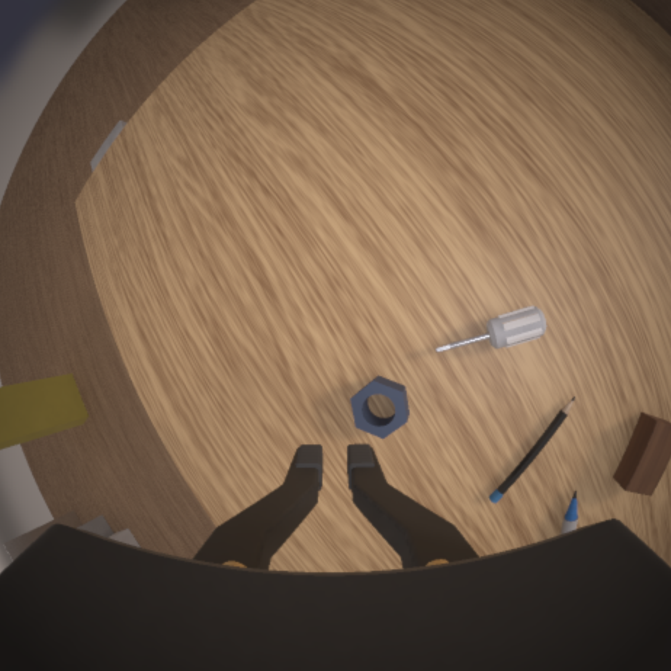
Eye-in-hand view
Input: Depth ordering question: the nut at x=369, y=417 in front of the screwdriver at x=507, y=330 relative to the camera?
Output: nope
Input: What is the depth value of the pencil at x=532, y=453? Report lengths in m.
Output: around 0.199 metres
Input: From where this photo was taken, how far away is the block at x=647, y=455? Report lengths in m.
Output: around 0.150 metres
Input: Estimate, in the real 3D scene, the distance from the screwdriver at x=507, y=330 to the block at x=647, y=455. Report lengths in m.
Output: around 0.164 metres
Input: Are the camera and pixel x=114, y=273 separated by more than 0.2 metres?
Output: yep
